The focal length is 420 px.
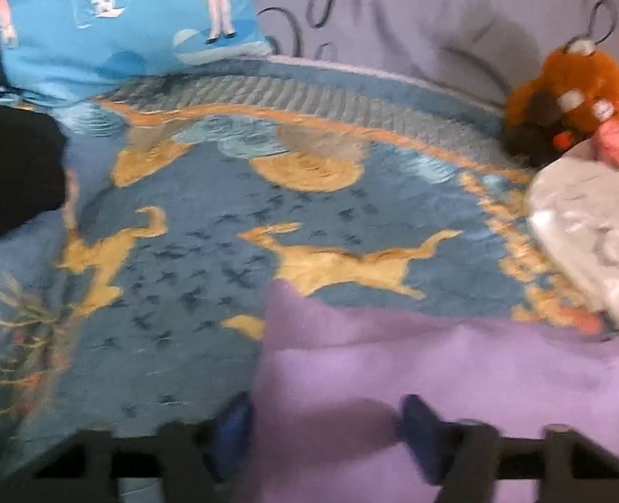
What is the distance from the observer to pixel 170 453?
0.260 ft

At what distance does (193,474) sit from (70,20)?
0.414 m

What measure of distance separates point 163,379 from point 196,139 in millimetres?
250

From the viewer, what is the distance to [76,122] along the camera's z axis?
0.362 m

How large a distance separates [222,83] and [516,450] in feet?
1.619

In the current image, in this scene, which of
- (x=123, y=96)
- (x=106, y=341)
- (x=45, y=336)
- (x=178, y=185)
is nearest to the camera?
(x=106, y=341)

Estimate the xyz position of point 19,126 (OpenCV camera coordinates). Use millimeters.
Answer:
(-250, -116, 288)

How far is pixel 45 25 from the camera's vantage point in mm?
294

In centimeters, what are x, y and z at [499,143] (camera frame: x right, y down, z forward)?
(27.3, -16.4, 55.5)

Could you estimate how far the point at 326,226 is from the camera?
0.302 metres

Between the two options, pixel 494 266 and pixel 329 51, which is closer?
pixel 494 266

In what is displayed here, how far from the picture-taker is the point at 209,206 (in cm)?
30.1

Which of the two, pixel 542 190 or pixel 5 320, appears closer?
pixel 5 320

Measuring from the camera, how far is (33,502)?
2.06 inches

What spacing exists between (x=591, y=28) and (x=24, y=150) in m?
0.832

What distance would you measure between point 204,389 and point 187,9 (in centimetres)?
39.7

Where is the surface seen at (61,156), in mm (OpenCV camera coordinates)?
(-204, -83, 297)

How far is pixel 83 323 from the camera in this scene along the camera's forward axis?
8.95 inches

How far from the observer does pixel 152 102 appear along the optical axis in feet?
1.460

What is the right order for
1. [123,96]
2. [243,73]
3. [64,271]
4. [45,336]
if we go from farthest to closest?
[243,73]
[123,96]
[64,271]
[45,336]

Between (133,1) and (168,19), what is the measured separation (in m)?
0.049

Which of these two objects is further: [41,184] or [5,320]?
[41,184]

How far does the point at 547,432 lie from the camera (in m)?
0.084
